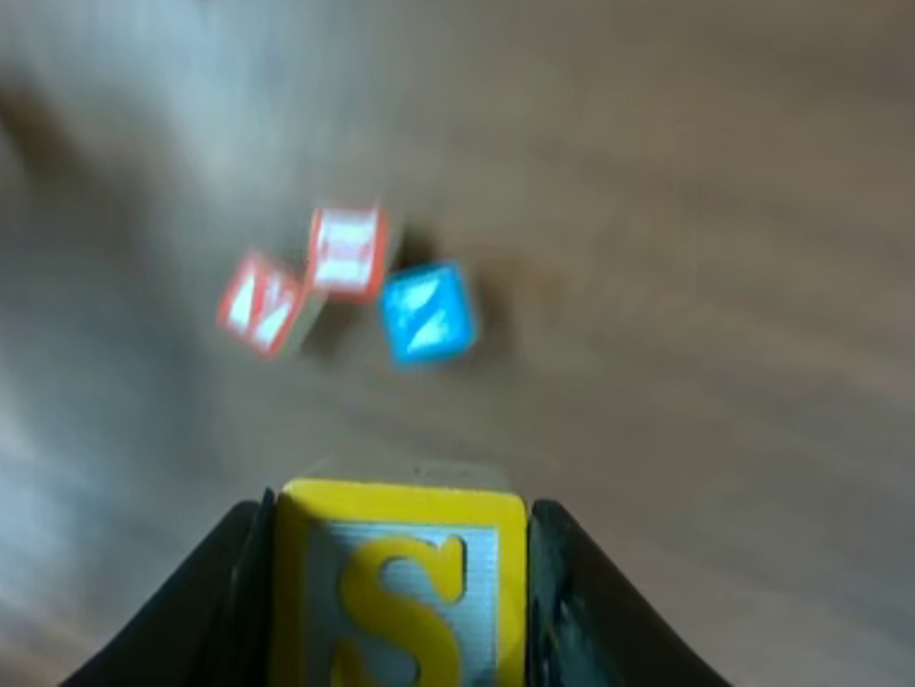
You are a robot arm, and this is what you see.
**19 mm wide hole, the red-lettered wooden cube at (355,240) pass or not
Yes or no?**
no

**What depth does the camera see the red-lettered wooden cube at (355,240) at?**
About 298 mm.

